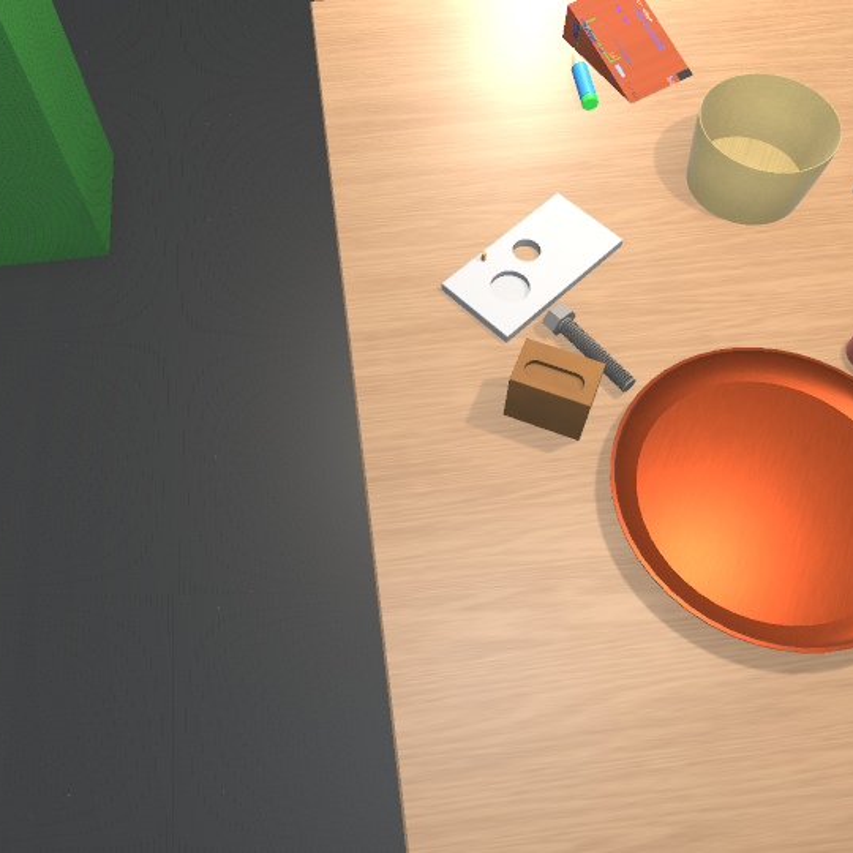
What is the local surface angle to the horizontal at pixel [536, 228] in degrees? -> About 0°.
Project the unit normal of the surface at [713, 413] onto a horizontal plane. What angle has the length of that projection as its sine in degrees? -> About 0°.
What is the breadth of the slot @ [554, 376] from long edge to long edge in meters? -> About 0.019 metres.
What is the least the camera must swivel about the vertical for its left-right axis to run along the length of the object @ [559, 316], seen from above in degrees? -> About 51°.
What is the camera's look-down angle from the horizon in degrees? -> About 61°.
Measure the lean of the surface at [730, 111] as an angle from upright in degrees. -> About 7°.
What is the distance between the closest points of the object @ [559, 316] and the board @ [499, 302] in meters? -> About 0.011 metres.
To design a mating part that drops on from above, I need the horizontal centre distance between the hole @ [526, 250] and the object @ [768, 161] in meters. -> About 0.241 metres.
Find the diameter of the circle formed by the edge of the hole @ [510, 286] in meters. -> About 0.036 metres.
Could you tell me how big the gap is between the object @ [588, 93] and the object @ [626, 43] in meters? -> About 0.008 metres.
